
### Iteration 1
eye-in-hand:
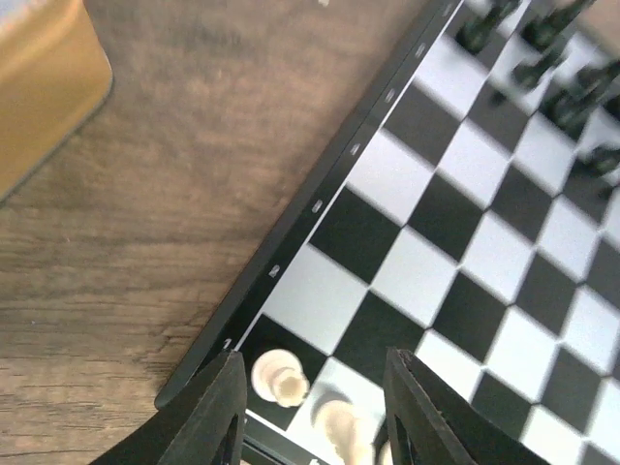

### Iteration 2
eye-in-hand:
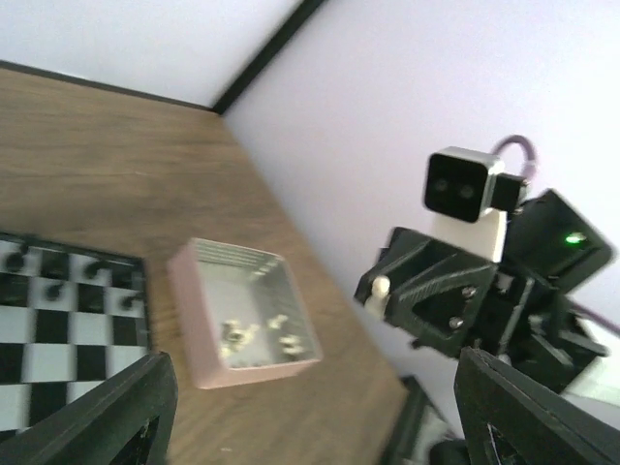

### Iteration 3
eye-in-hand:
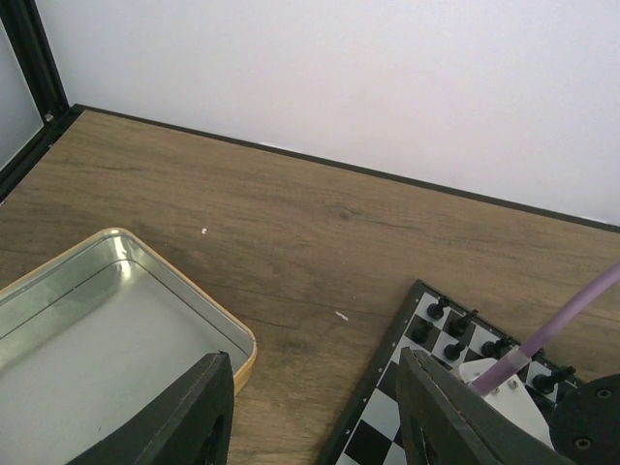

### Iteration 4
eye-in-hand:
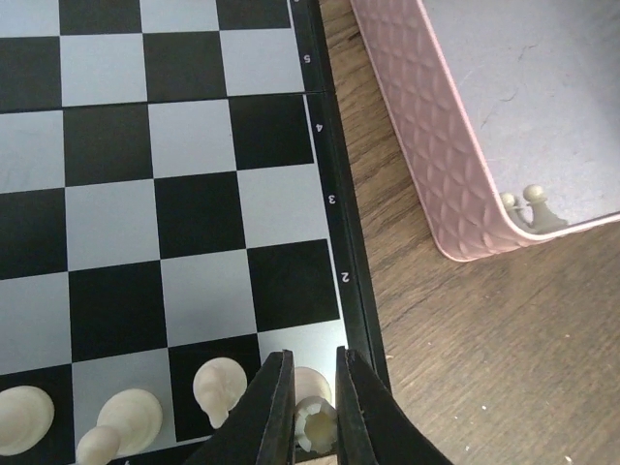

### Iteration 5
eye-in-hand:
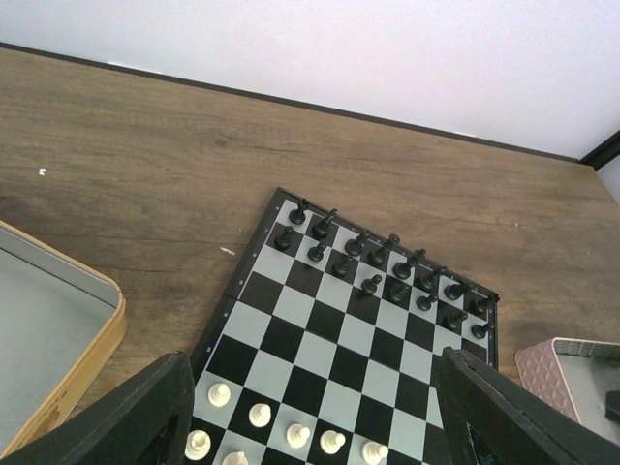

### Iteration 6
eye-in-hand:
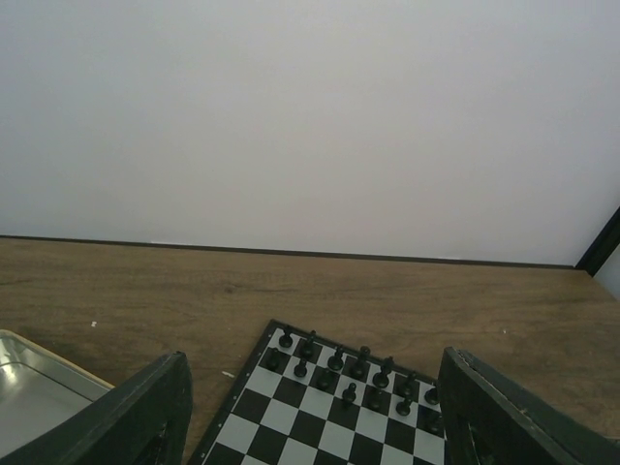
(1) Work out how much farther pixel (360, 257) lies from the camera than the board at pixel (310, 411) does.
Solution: Relative to the board at pixel (310, 411), pixel (360, 257) is further back by 316 mm.
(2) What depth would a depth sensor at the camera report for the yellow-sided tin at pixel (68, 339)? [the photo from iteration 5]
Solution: The range from the camera to the yellow-sided tin at pixel (68, 339) is 278 mm.
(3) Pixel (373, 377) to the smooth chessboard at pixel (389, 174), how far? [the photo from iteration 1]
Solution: The distance from pixel (373, 377) to the smooth chessboard at pixel (389, 174) is 85 mm.
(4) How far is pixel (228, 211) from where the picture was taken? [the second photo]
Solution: The image puts pixel (228, 211) at a depth of 649 mm.
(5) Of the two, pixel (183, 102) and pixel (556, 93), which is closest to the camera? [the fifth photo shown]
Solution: Between pixel (183, 102) and pixel (556, 93), the lens is nearest to pixel (183, 102).
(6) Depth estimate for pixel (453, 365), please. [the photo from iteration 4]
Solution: The image puts pixel (453, 365) at a depth of 162 mm.
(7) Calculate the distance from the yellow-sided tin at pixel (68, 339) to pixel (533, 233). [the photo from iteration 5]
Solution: Measured point to point, the yellow-sided tin at pixel (68, 339) and pixel (533, 233) are 585 mm apart.
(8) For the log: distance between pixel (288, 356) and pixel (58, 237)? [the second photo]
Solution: distance from pixel (288, 356) to pixel (58, 237) is roughly 320 mm
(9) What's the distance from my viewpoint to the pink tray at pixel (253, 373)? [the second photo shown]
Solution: The image puts the pink tray at pixel (253, 373) at a depth of 436 mm.
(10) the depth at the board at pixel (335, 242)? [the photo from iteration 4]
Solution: The camera depth at the board at pixel (335, 242) is 150 mm.
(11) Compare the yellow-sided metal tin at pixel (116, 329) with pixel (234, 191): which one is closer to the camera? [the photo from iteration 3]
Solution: Weighing the yellow-sided metal tin at pixel (116, 329) against pixel (234, 191) for camera distance, the nearer is the yellow-sided metal tin at pixel (116, 329).
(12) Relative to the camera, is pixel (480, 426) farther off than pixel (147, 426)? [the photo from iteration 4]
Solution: yes
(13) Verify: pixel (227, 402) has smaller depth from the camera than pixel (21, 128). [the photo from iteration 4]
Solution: yes
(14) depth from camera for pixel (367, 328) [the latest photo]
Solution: The distance from the camera to pixel (367, 328) comes out to 546 mm.
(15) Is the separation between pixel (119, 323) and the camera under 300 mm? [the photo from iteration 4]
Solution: yes
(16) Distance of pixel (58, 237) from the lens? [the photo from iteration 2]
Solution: The estimated depth of pixel (58, 237) from the camera is 391 mm.
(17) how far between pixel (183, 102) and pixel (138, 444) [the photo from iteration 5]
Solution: The Euclidean distance from pixel (183, 102) to pixel (138, 444) measures 452 mm.
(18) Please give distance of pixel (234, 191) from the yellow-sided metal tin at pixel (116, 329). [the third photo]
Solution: A string stretched from pixel (234, 191) to the yellow-sided metal tin at pixel (116, 329) would measure 214 mm.
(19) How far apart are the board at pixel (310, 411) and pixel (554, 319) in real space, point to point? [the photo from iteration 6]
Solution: Straight-line distance, the board at pixel (310, 411) to pixel (554, 319): 475 mm.
